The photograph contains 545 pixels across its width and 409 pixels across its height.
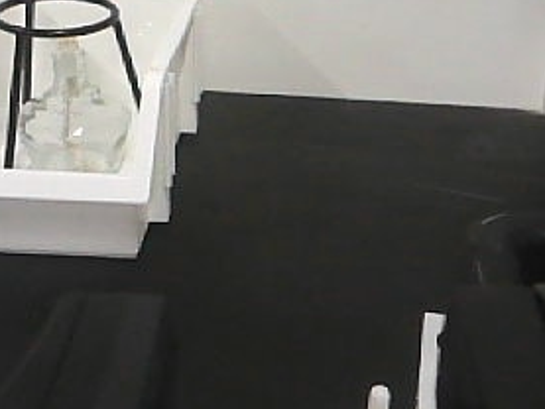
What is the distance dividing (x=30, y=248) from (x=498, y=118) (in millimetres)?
397

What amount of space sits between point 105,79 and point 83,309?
0.569 meters

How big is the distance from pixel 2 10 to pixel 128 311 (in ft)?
1.851

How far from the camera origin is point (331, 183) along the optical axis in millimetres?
702

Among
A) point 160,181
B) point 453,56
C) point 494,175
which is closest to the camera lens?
point 160,181

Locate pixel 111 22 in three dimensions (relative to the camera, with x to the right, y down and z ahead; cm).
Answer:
(-10.3, -11.6, 62.3)

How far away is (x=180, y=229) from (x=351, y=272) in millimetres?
118

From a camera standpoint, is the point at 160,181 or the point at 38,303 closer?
the point at 38,303

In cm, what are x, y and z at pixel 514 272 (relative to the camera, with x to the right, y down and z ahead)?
(15.1, 4.3, 61.3)

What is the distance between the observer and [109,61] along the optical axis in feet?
2.151

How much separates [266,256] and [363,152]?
0.532 feet

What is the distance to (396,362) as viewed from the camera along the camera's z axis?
1.749ft

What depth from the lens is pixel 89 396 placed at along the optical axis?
0.316 ft

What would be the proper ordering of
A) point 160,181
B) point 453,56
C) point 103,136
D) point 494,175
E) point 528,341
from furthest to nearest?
1. point 453,56
2. point 494,175
3. point 103,136
4. point 160,181
5. point 528,341

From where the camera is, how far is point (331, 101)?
828mm

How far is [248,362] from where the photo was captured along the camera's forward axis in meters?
0.531

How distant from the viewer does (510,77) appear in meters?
0.811

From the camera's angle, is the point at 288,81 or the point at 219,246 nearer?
the point at 219,246

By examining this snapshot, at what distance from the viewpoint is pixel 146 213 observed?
0.621 meters

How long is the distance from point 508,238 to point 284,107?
0.246 metres

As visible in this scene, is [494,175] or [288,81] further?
[288,81]

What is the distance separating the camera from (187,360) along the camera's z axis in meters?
0.532

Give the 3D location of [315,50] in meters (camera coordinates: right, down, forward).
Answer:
(0.037, -0.129, 0.816)
